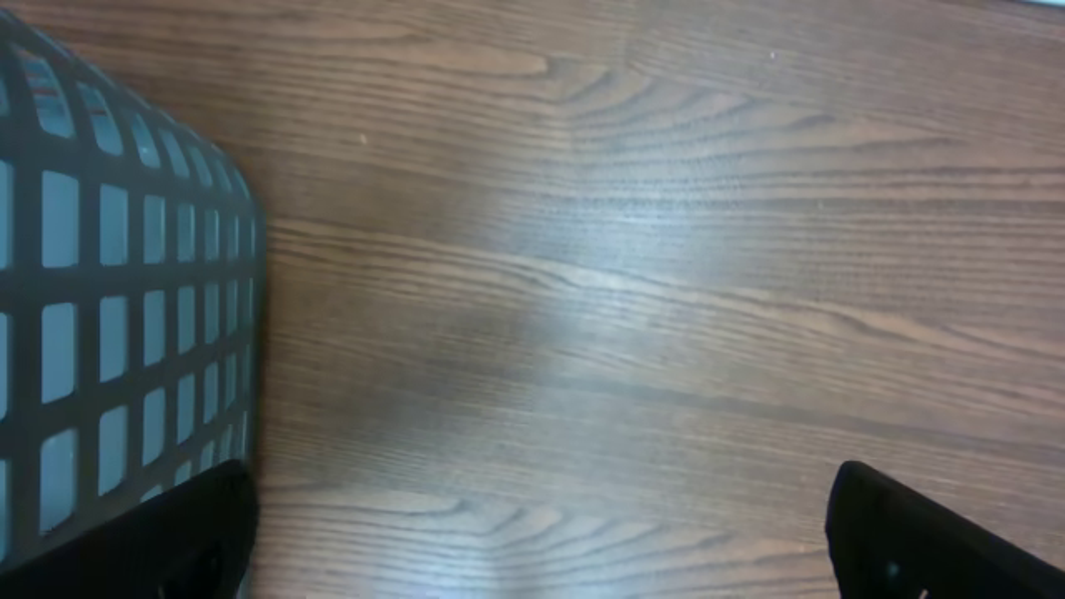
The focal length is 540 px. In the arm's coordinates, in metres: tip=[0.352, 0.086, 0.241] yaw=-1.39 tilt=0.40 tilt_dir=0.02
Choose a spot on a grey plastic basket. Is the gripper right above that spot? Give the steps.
Grey plastic basket: at (130, 217)
Where the gripper would land: (507, 330)
Error right in the picture ≈ -0.126 m
Error up in the picture ≈ 0.056 m
Picture right, in the arm's axes = (cos(yaw), sin(yaw)) = (cos(-1.39), sin(-1.39)) = (0.180, -0.984)
Picture up, in the arm's axes = (-sin(yaw), cos(yaw)) = (0.984, 0.180)
Move = error right × picture right + error up × picture up = -0.126 × (0.180, -0.984) + 0.056 × (0.984, 0.180) = (0.032, 0.134) m
Target = tip + move = (0.352, 0.086) + (0.032, 0.134) = (0.384, 0.220) m
Length of the move = √(0.032² + 0.134²) = 0.138 m
Lined up (within 0.02 m)? 0.138 ≥ 0.02, so no
